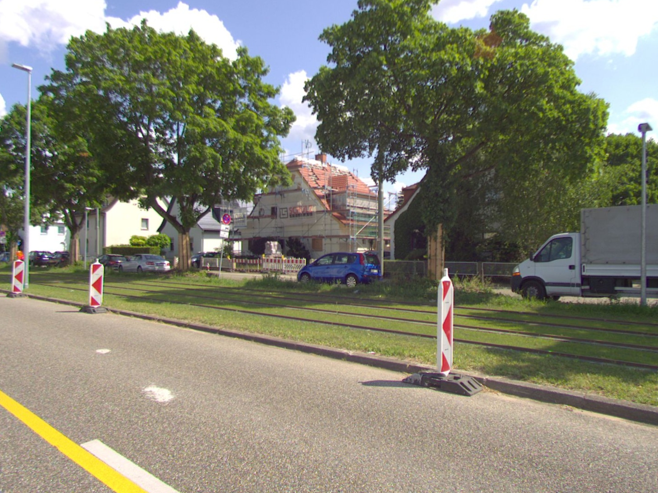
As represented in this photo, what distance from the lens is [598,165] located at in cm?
1384

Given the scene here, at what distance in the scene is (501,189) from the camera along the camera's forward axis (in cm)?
2513

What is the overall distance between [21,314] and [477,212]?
790 inches

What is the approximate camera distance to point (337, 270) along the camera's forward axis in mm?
19331

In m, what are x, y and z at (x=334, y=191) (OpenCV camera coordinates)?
(0.45, -4.55, 39.14)

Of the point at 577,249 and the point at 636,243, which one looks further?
the point at 577,249

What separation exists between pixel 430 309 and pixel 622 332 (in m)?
4.63

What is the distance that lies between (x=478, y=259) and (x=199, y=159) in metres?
16.5

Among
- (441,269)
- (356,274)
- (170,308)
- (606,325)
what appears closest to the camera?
(606,325)

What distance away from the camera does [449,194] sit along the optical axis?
16.4 meters

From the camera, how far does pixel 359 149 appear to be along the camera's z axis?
64.5ft

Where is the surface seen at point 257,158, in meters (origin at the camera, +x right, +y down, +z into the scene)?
(-3.91, -4.67, 24.97)

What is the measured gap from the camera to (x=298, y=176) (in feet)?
132

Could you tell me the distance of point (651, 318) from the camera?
10.5 metres

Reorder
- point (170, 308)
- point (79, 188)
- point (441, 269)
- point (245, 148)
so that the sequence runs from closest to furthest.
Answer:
point (170, 308) → point (441, 269) → point (245, 148) → point (79, 188)

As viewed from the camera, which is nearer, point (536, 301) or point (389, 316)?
point (389, 316)

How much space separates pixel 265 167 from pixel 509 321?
18.0m

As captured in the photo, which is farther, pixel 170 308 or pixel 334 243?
pixel 334 243

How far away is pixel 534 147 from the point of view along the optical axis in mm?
13678

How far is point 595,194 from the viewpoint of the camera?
20473 mm

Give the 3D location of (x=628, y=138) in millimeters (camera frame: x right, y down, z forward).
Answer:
(25259, -8825, 38666)

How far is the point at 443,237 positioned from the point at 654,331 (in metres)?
8.04

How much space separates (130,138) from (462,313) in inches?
820
